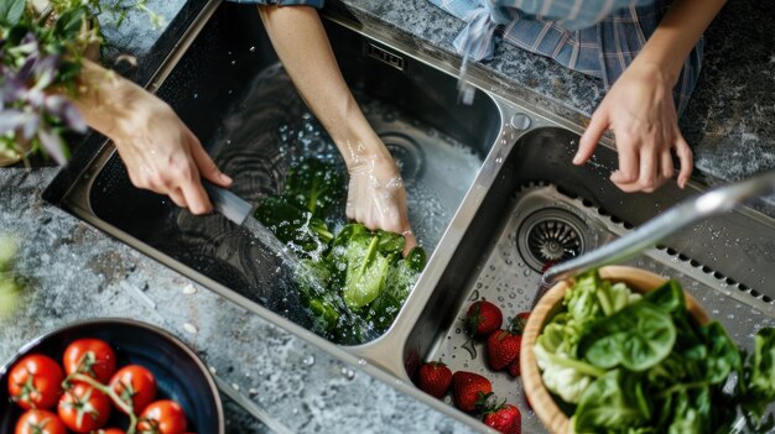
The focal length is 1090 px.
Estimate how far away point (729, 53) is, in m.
1.229
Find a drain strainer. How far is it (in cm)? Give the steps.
Location: (551, 238)
Edges: (518, 246), (586, 228)
Size in pixels = √((586 - 518)² + (246 - 228)²) = 70 px
Actual size ≈ 8.5 cm
Depth = focal length × actual size / size in pixels = 1090 × 8.5 / 70 = 132.4 cm
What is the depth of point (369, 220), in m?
1.250
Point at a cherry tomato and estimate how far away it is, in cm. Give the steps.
Location: (36, 382)
Edges: (20, 406), (51, 359)
Size in pixels = √((51 - 20)² + (406 - 359)²) = 56 px
Actual size ≈ 5.0 cm
Depth = focal length × actual size / size in pixels = 1090 × 5.0 / 56 = 97.3 cm
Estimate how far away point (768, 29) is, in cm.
124.4
